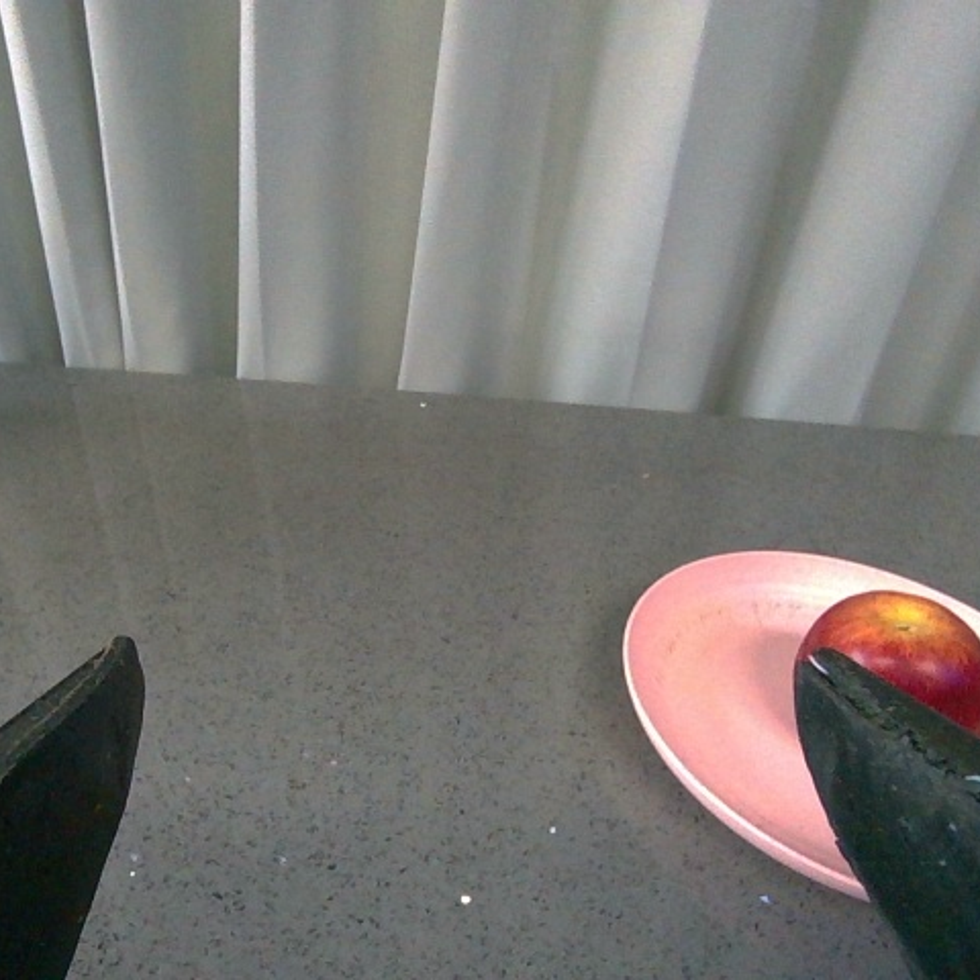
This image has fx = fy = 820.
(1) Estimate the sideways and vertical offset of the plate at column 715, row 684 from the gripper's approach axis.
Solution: 16.4 centimeters right; 22.7 centimeters down.
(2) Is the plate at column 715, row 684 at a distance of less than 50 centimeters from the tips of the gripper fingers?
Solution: Yes.
